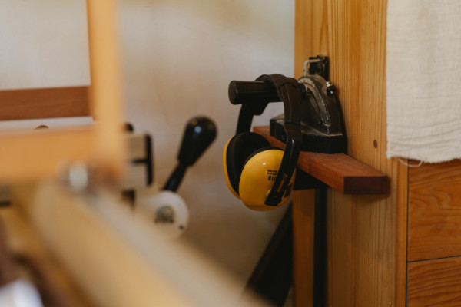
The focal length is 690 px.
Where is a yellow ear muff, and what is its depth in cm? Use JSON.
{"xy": [261, 179], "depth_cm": 106.3}
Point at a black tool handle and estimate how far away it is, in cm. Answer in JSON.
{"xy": [191, 148], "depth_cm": 112.9}
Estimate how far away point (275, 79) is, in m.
1.092
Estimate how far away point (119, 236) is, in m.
0.628
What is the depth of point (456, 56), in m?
0.981
